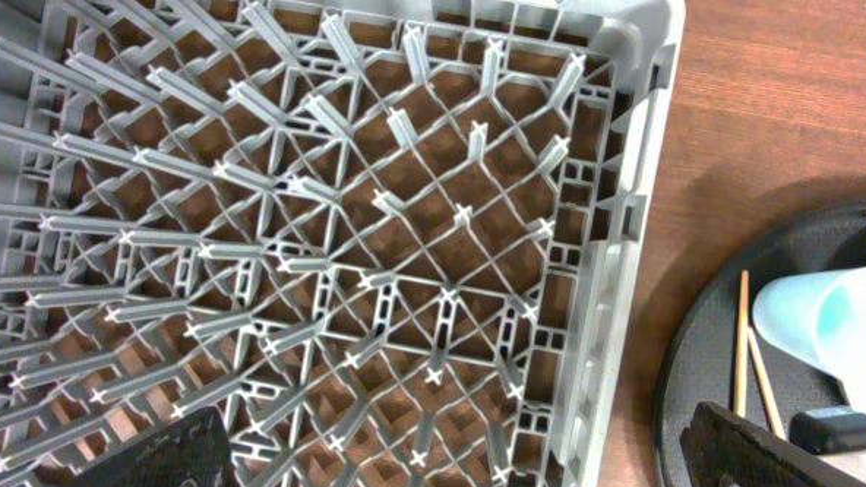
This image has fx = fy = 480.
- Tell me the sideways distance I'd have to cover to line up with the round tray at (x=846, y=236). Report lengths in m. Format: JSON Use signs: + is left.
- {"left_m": -0.306}
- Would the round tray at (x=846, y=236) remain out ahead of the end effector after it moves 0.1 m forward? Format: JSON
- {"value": true}
